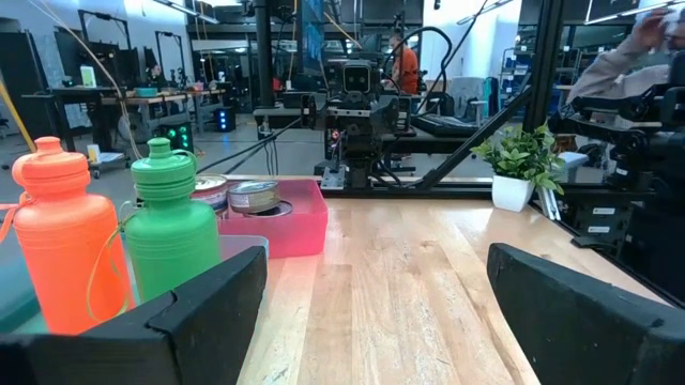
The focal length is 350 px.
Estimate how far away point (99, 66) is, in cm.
360.3
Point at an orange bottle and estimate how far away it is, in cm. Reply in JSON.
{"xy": [65, 217], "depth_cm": 28.7}
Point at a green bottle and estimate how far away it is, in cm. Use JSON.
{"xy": [169, 229], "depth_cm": 27.0}
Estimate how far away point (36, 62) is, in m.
3.417
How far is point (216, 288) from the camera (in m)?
0.075
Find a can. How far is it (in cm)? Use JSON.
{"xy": [253, 196], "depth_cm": 55.1}
